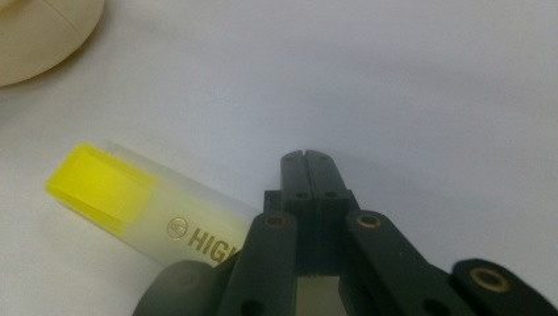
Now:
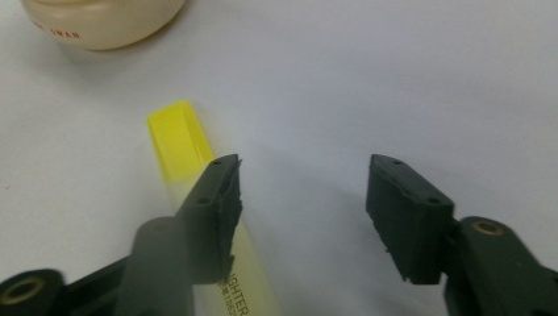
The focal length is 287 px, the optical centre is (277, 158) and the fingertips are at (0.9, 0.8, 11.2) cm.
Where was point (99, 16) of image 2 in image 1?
out of view
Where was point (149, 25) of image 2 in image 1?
[50, 56]
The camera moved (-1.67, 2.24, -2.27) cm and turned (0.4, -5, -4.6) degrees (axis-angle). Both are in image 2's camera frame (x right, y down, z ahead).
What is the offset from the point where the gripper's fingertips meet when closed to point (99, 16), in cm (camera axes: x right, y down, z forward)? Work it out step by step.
Same point in image 1: out of view, so can't triangulate
Depth: about 15.2 cm
Right of the camera: about -9.6 cm
Down from the camera: about -7.6 cm
Offset = (right, down, depth) - fingertips = (-9.6, -7.6, 15.2) - (0.9, 0.8, 11.2) = (-10.5, -8.4, 4.0) cm
Is that point where the fingertips would close? no
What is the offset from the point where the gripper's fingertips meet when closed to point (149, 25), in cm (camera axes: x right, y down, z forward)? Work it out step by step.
Same point in image 1: (50, 56)
Lens distortion: small
Without the rotation = (50, 56) rotated by (-0.4, 5, 4.6) degrees = (97, 49)
Disparity in x = 97 - 149 = -52 px
Pixels from centre = 97 - 277 = -180 px
Depth = (focal length * move right - pixels from centre * move ahead) / disparity = (287 * (-1.67) - (-180) * (-2.27)) / (-52) = (-479.29 - 408.6) / (-52) = -887.89 / (-52) = 17.1 cm
Right of the camera = (x - centre x) * depth / focal length = (149 - 277) * 17.1 / 287 = -7.6 cm
Down from the camera = (y - centre y) * depth / focal length = (25 - 158) * 17.1 / 287 = -7.9 cm
Offset = (right, down, depth) - fingertips = (-7.6, -7.9, 17.1) - (0.9, 0.8, 11.2) = (-8.5, -8.7, 5.9) cm
Is that point where the fingertips would close? no
